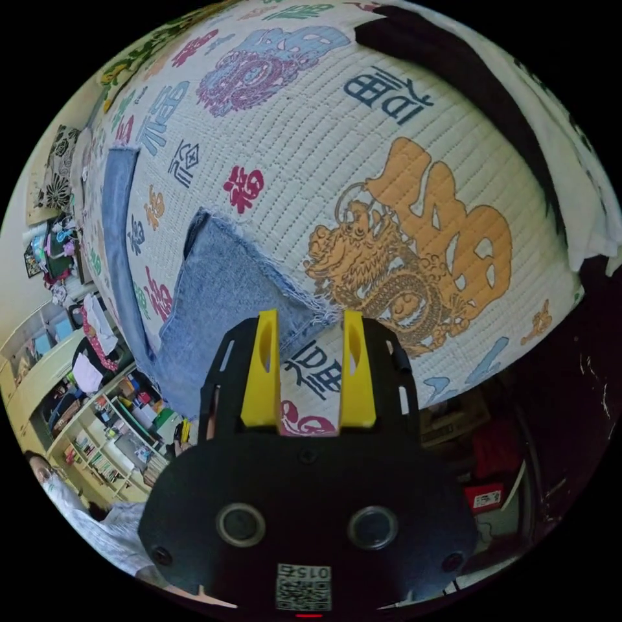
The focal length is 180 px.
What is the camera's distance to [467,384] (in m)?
0.166

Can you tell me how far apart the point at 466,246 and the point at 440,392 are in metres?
0.171

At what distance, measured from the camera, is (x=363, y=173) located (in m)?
0.111

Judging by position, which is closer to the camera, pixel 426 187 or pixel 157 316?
pixel 426 187

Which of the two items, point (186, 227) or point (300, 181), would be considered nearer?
point (300, 181)

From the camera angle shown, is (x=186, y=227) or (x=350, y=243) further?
(x=186, y=227)

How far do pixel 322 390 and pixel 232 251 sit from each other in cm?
20.8

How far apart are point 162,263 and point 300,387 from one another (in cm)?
29.4

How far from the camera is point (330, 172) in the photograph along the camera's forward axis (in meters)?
0.117

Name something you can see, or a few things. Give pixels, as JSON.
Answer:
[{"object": "black-and-white cloth", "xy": [492, 83]}]

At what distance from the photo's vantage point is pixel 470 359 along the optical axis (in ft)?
0.496

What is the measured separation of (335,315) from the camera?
174 millimetres

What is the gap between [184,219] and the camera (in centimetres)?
17.9

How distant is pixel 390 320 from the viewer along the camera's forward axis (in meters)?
0.159

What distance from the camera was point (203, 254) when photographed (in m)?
0.183

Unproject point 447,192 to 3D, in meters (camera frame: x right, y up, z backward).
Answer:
(0.102, 0.093, -0.097)

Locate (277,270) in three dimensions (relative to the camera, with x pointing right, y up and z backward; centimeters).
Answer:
(-3.4, 4.3, -17.2)

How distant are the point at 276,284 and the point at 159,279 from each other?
0.819 ft
